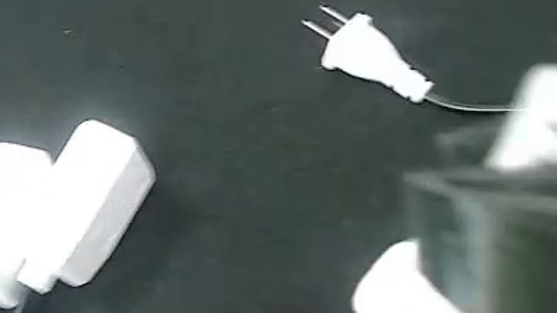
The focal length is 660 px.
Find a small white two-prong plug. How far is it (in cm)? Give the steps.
Location: (359, 50)
Edges: (348, 73), (386, 37)
Span in the image = √((386 - 348)² + (73 - 37)²) = 52 px
Real span ≈ 2.0 cm
Depth = focal length · real span / span in the image = 660 · 2.0 / 52 = 25.4 cm
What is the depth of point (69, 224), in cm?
21.5
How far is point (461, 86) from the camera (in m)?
0.262
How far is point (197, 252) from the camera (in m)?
0.238
